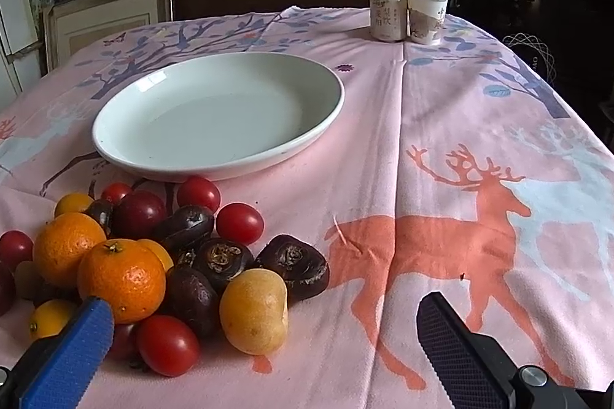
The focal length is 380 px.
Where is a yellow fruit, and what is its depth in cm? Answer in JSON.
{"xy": [254, 312], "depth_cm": 17.0}
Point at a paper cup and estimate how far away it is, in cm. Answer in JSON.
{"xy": [426, 17], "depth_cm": 52.6}
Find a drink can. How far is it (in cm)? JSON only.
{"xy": [386, 14], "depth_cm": 55.4}
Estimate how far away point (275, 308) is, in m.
0.173
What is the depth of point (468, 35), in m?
0.564
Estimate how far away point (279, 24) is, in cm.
70.2
